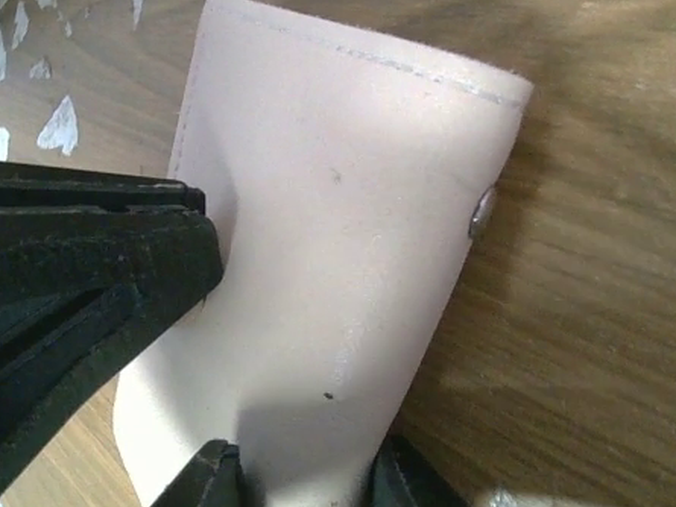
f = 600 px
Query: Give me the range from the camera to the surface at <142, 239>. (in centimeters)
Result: 8.9
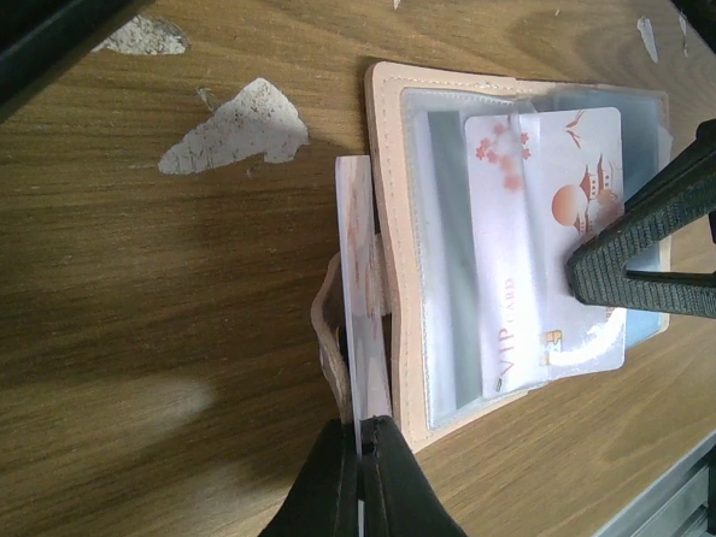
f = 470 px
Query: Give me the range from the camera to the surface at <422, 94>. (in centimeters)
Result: 12.5
